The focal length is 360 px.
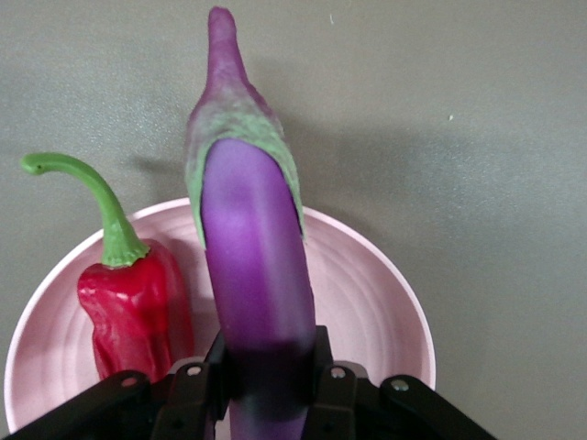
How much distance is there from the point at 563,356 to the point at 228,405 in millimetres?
207

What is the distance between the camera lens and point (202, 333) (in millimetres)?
185

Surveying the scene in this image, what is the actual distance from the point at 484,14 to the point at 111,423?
0.23 meters

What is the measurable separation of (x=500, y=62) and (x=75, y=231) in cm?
22.6

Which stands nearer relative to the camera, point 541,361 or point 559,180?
point 559,180

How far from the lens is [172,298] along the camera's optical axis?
148 millimetres

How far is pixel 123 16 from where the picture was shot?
6.10 inches

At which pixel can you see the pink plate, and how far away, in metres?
(367,294), 0.181 metres

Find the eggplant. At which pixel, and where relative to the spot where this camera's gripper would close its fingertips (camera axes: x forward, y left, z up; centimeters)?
(252, 275), offset (-5.3, 0.3, 4.6)

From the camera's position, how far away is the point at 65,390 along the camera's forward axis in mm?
171

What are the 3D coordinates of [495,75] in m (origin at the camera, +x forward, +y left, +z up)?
(0.177, -0.100, 0.075)

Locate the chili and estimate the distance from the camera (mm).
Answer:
[134, 307], 134 mm

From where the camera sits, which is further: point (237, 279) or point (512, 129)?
point (512, 129)

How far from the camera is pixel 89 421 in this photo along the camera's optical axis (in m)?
0.09

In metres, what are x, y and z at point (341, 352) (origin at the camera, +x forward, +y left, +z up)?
(0.191, -0.024, -0.069)

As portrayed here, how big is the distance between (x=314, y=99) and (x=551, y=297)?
0.18m

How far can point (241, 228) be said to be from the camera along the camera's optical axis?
0.11 m

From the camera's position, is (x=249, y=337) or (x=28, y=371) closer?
(x=249, y=337)

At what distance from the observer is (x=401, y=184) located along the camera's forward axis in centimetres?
18.3

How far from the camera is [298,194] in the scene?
11.4cm
